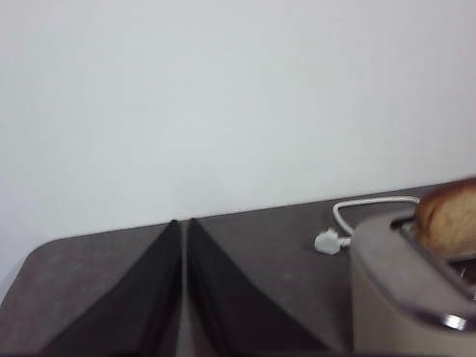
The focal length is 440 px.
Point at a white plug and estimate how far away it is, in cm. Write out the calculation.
Location: (328, 243)
Opposite edges: (326, 253), (337, 232)
Apparent size = √((337 - 326)² + (253 - 232)²) = 24 px
Physical size ≈ 3.7 cm
Distance from the camera = focal length × physical size / apparent size = 440 × 3.7 / 24 = 67.8 cm
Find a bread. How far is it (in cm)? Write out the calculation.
Location: (450, 214)
Opposite edges: (449, 183), (449, 257)
Apparent size = 257 - 183 = 74 px
Physical size ≈ 6.4 cm
Distance from the camera = focal length × physical size / apparent size = 440 × 6.4 / 74 = 38.1 cm
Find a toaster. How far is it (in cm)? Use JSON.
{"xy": [418, 301], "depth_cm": 32.7}
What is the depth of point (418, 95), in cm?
79.2
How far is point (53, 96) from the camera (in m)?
0.753
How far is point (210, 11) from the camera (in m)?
0.731
